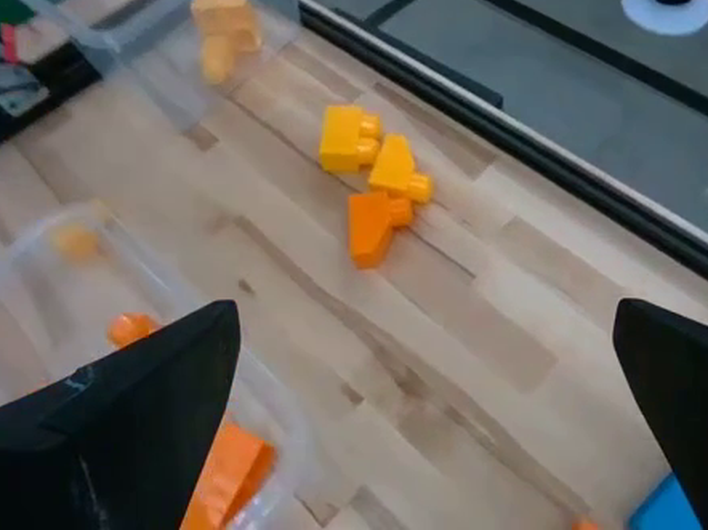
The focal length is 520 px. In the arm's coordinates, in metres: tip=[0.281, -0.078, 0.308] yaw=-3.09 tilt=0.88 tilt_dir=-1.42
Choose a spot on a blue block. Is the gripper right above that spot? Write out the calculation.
Blue block: pixel (665, 505)
Going straight down, the gripper lands at: (457, 475)
Gap right in the picture ≈ 0.137 m
Gap up in the picture ≈ -0.022 m
Picture right, in the arm's axes = (cos(yaw), sin(yaw)) = (cos(-3.09), sin(-3.09)) = (-0.999, -0.052)
Picture up, in the arm's axes = (-sin(yaw), cos(yaw)) = (0.052, -0.999)
Move = gap right × picture right + gap up × picture up = 0.137 × (-0.999, -0.052) + (-0.022) × (0.052, -0.999) = (-0.138, 0.015) m
New position = tip + move = (0.281, -0.078) + (-0.138, 0.015) = (0.143, -0.063) m
Length of the move = √((-0.138)² + 0.015²) = 0.139 m
Lined up (within 0.02 m)? 0.139 ≥ 0.02, so no
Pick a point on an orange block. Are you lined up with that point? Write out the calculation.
Orange block: pixel (380, 212)
Going straight down, the gripper lands at: (457, 475)
Gap right in the picture ≈ -0.057 m
Gap up in the picture ≈ 0.218 m
Picture right, in the arm's axes = (cos(yaw), sin(yaw)) = (cos(-3.09), sin(-3.09)) = (-0.999, -0.052)
Picture up, in the arm's axes = (-sin(yaw), cos(yaw)) = (0.052, -0.999)
Move = gap right × picture right + gap up × picture up = -0.057 × (-0.999, -0.052) + 0.218 × (0.052, -0.999) = (0.068, -0.215) m
New position = tip + move = (0.281, -0.078) + (0.068, -0.215) = (0.349, -0.293) m
Length of the move = √(0.068² + (-0.215)²) = 0.225 m
Lined up (within 0.02 m)? 0.225 ≥ 0.02, so no
